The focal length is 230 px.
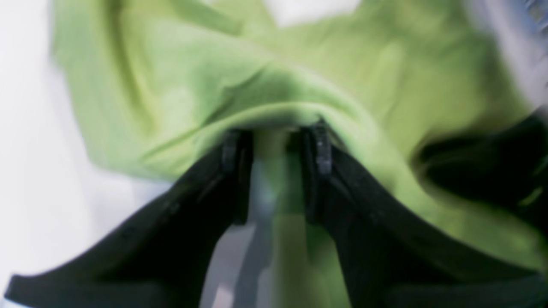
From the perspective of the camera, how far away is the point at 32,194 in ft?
0.388

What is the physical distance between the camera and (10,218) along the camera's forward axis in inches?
4.57

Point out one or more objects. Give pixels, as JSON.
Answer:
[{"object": "t-shirt", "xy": [171, 85]}]

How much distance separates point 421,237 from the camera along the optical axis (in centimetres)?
5.6

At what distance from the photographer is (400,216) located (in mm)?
63

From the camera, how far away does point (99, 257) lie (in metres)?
0.051

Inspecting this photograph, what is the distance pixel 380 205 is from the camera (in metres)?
0.066

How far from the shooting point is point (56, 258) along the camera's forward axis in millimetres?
118

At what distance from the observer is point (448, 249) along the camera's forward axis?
0.173ft
